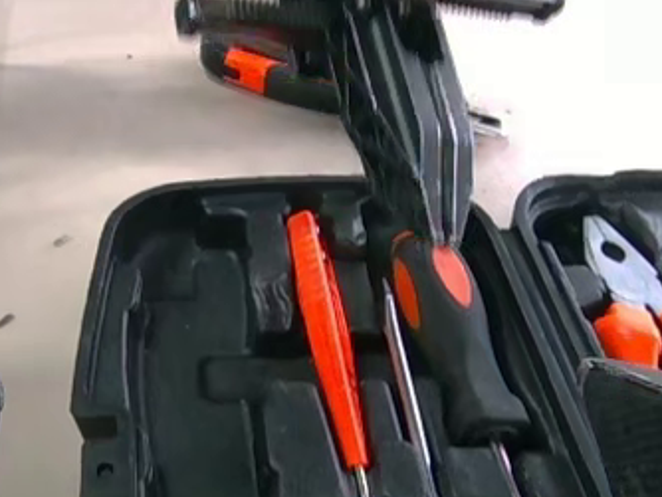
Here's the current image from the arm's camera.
the spot at pixel (104, 252) distance from lens (cm) ... 24.9
the spot at pixel (534, 313) distance from lens (cm) ... 25.5
the spot at pixel (226, 472) distance from lens (cm) ... 22.1
the spot at pixel (24, 12) distance from lens (cm) ... 42.2
